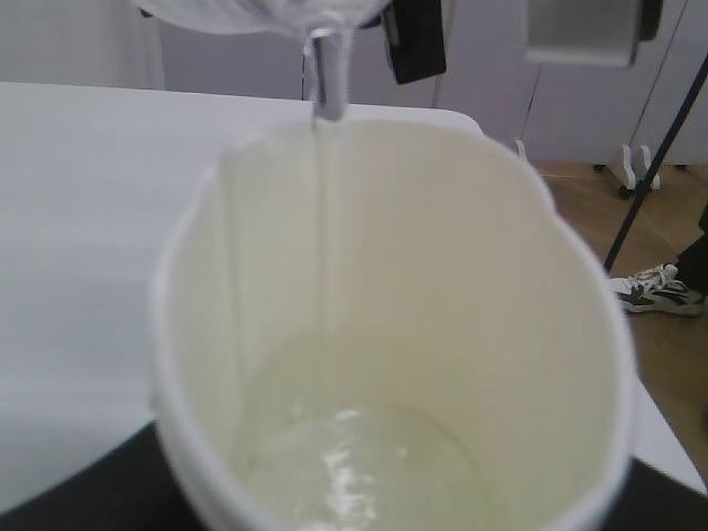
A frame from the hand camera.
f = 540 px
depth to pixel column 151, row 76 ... 4.5 feet
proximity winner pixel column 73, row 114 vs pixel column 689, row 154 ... Pixel column 73, row 114
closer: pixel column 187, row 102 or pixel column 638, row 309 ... Pixel column 187, row 102
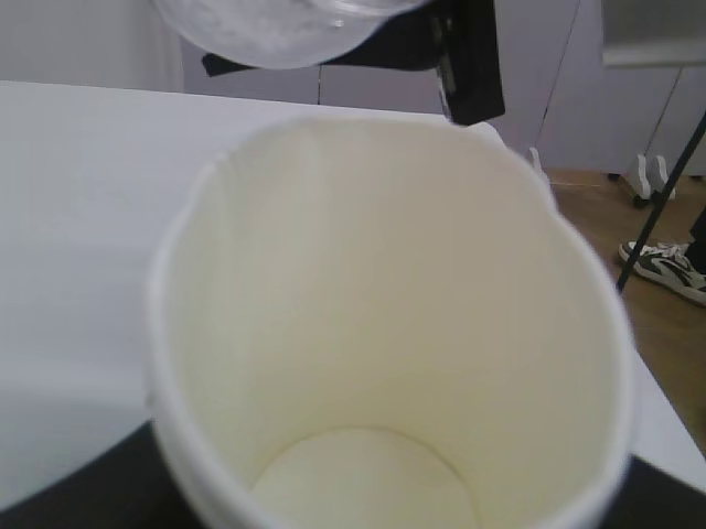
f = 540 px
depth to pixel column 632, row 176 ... 6.7 feet
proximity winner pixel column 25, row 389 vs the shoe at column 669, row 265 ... Pixel column 25, row 389
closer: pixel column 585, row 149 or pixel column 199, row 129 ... Pixel column 199, row 129
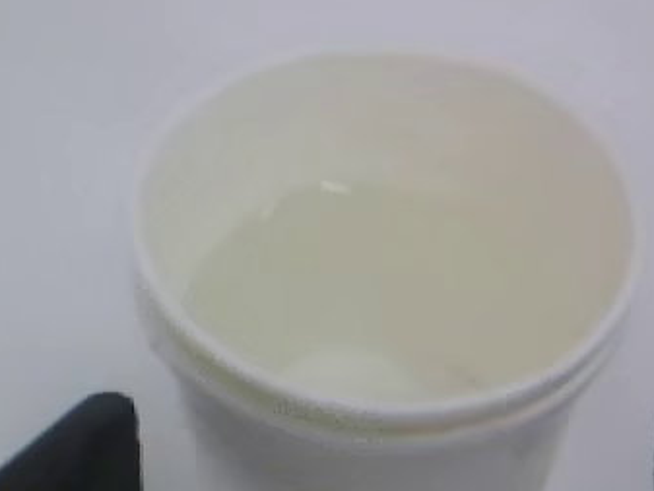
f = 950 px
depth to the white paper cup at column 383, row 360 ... 0.7 feet
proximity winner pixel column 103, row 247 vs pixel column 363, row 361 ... Pixel column 363, row 361
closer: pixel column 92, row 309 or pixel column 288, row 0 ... Pixel column 92, row 309
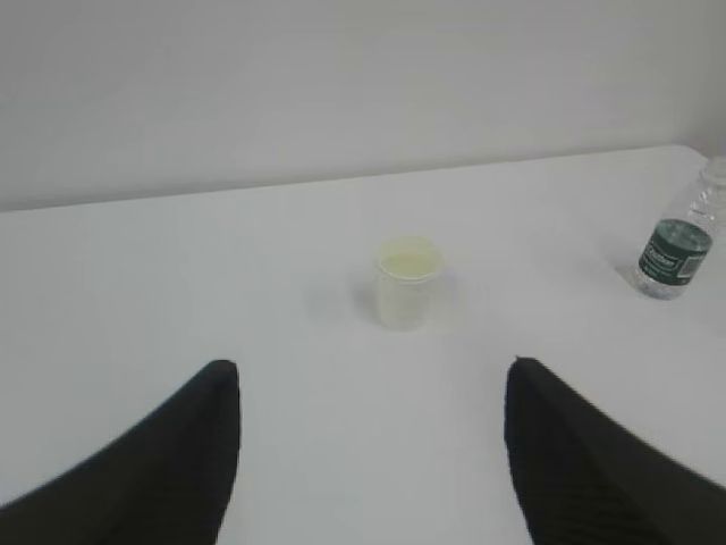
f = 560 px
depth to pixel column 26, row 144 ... 2.2 feet
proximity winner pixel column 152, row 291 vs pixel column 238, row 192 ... Pixel column 152, row 291
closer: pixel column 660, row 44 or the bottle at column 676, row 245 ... The bottle at column 676, row 245
